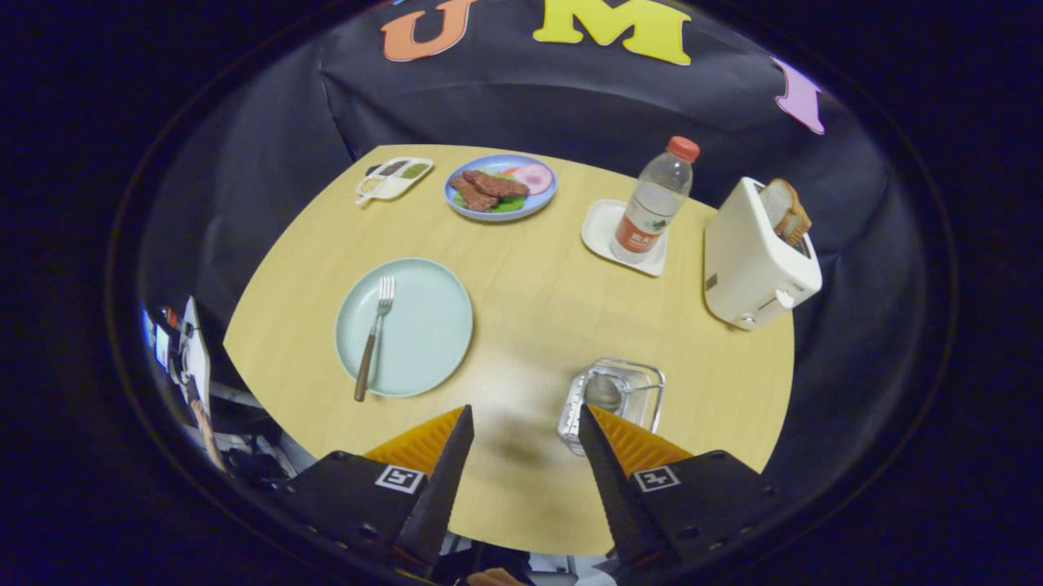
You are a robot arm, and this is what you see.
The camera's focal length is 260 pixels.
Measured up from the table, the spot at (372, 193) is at 1.7 centimetres.
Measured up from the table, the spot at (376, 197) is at 1.5 centimetres.
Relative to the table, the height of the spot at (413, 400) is 0.0 centimetres.
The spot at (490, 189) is 3.7 centimetres above the table.
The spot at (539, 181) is 2.1 centimetres above the table.
